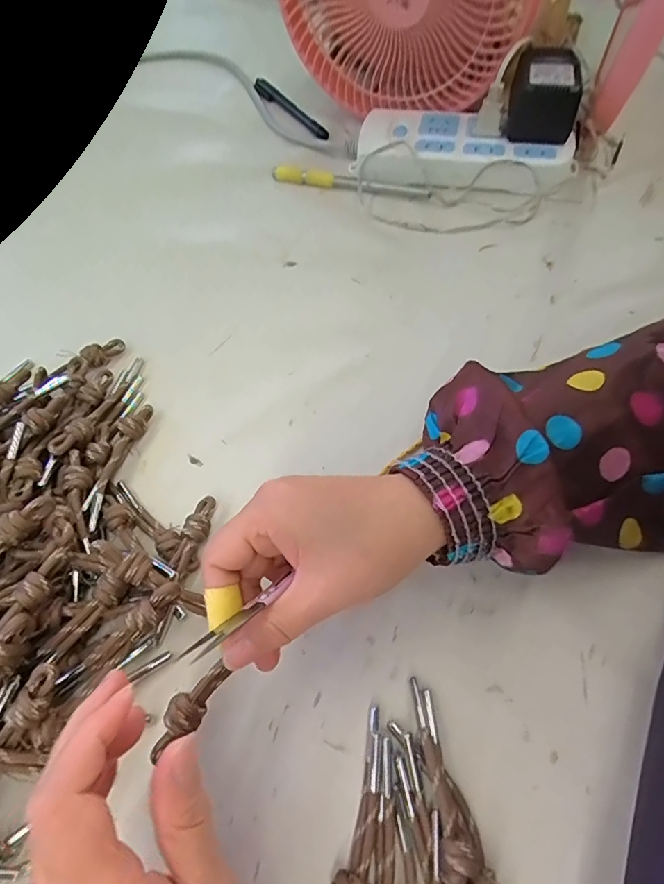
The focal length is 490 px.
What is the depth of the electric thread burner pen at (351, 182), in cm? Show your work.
Edges: (272, 172), (430, 195)
Actual size across the line of sight ≈ 14.7 cm
Apparent size = √((430 - 272)² + (195 - 172)²) = 160 px
Distance from the camera = focal length · actual size / apparent size = 490 · 14.7 / 160 = 45.0 cm
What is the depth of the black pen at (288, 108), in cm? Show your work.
Edges: (254, 82), (327, 140)
Actual size across the line of sight ≈ 10.0 cm
Apparent size = √((327 - 254)² + (140 - 82)²) = 93 px
Distance from the camera = focal length · actual size / apparent size = 490 · 10.0 / 93 = 52.7 cm
